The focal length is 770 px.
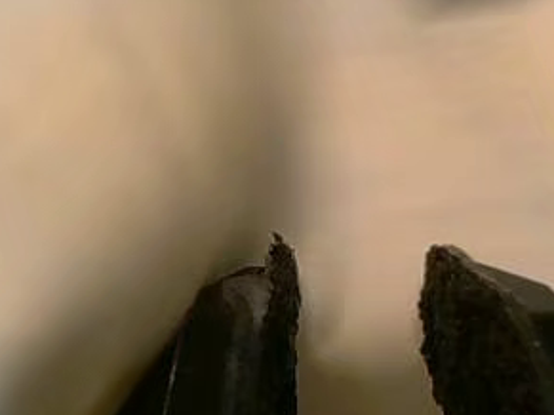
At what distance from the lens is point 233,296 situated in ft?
0.266

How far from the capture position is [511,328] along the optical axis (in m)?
0.074

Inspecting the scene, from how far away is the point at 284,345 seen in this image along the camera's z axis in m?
0.084

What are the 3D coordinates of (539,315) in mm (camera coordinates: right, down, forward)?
(26, 11, 74)

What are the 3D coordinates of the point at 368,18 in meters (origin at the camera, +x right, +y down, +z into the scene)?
(0.022, -0.045, 0.184)

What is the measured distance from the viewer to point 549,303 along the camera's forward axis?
7.8 cm

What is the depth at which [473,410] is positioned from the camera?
84 mm

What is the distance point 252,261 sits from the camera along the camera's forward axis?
0.102 meters

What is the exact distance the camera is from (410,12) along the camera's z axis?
0.610 ft

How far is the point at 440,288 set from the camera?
0.320 feet

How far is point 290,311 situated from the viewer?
3.43 inches
